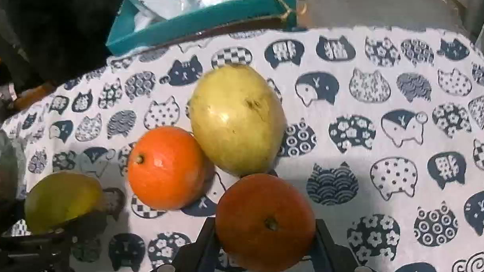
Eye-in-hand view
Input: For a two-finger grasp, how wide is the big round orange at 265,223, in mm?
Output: Just about 44 millimetres.
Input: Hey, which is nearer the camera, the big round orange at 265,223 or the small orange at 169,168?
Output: The big round orange is closer.
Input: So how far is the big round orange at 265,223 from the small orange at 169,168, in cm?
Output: They're about 8.8 centimetres apart.
